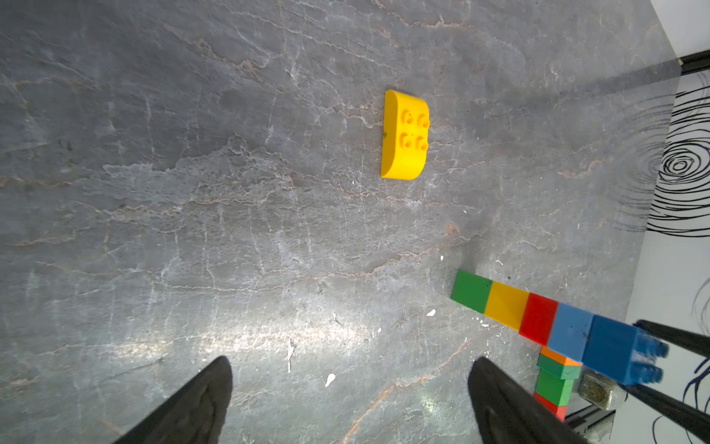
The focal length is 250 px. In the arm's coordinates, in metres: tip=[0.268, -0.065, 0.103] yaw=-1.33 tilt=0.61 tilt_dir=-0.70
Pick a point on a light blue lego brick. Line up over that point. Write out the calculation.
Light blue lego brick: at (573, 319)
Going straight down, the gripper lands at: (287, 285)
Offset right in the picture: about 0.168 m
Offset up in the picture: about -0.021 m
Picture right, in the arm's axes = (cos(yaw), sin(yaw)) = (cos(-1.33), sin(-1.33)) = (0.238, -0.971)
Picture up, in the arm's axes = (-sin(yaw), cos(yaw)) = (0.971, 0.238)
Move = offset right * picture right + offset up * picture up = 0.168 * (0.238, -0.971) + (-0.021) * (0.971, 0.238) = (0.020, -0.168) m
Target = tip + move = (0.268, -0.065) + (0.020, -0.168) = (0.288, -0.233) m
Distance to move = sqrt(0.020^2 + (-0.168)^2) = 0.169 m
Already lined up (within 0.02 m)? 0.169 >= 0.02, so no
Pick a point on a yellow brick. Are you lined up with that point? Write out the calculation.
Yellow brick: at (506, 298)
Going straight down, the gripper lands at: (287, 285)
Offset right in the picture: about 0.177 m
Offset up in the picture: about -0.026 m
Picture right, in the arm's axes = (cos(yaw), sin(yaw)) = (cos(-1.33), sin(-1.33)) = (0.238, -0.971)
Picture up, in the arm's axes = (-sin(yaw), cos(yaw)) = (0.971, 0.238)
Move = offset right * picture right + offset up * picture up = 0.177 * (0.238, -0.971) + (-0.026) * (0.971, 0.238) = (0.017, -0.178) m
Target = tip + move = (0.268, -0.065) + (0.017, -0.178) = (0.285, -0.243) m
Distance to move = sqrt(0.017^2 + (-0.178)^2) = 0.179 m
Lined up (within 0.02 m)? 0.179 >= 0.02, so no
